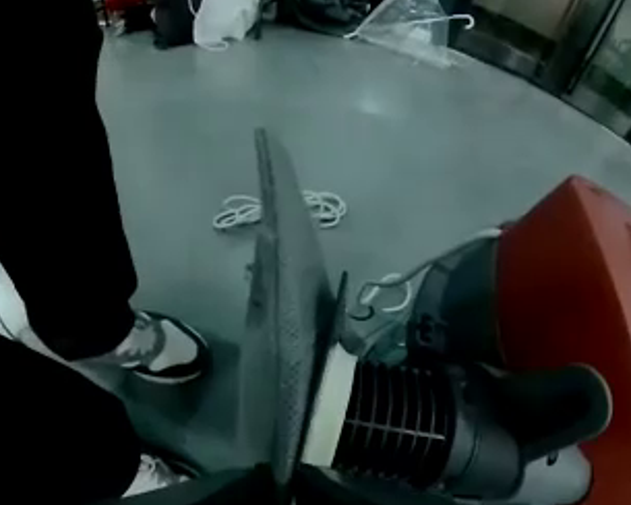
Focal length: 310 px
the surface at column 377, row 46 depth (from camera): 163.8 cm
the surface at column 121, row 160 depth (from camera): 79.1 cm
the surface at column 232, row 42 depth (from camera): 144.3 cm
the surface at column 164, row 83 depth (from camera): 110.5 cm
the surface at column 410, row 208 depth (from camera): 82.2 cm
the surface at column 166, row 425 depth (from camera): 41.8 cm
